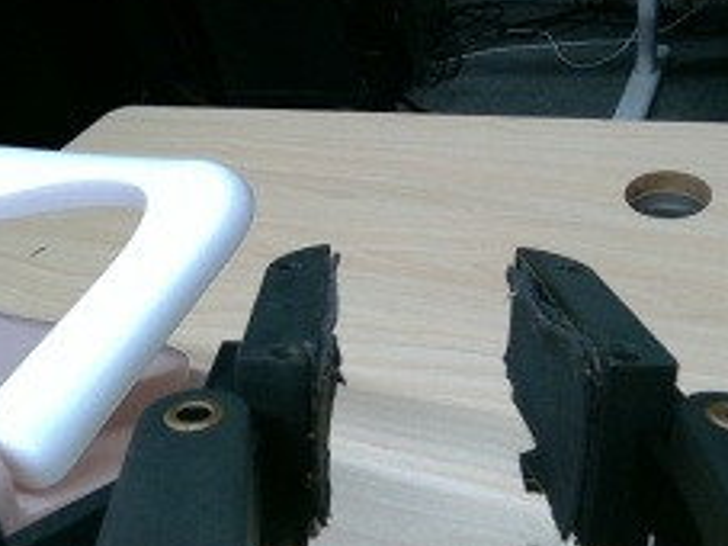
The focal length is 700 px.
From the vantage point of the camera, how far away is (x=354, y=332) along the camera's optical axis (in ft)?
1.309

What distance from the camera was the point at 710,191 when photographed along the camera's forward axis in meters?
0.421

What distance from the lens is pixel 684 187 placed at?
439 mm

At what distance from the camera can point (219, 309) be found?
439mm

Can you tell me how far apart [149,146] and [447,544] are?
0.472 meters

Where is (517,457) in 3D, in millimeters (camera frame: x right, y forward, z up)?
(70, 317, -83)

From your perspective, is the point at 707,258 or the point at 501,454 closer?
the point at 501,454

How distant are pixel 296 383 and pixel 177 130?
611 mm

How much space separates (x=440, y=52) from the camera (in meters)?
2.016

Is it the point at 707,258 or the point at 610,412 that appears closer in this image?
the point at 610,412

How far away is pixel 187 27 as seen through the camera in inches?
70.93

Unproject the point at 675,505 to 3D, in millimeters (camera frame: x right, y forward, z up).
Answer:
(30, 68, -23)

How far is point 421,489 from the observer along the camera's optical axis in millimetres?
316

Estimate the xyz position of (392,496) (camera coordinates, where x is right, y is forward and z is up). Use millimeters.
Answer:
(13, 316, -100)

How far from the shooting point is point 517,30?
2007 millimetres

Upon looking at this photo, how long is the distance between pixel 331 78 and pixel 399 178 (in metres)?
1.379

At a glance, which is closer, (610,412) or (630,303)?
(610,412)

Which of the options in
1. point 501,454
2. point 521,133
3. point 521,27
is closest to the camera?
point 501,454

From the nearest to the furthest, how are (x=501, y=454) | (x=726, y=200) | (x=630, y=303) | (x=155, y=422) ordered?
(x=155, y=422) → (x=501, y=454) → (x=630, y=303) → (x=726, y=200)

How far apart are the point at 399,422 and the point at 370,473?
31mm

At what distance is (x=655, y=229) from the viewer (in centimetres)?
40.7

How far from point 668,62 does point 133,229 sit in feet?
5.141

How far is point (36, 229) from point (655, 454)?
0.580m
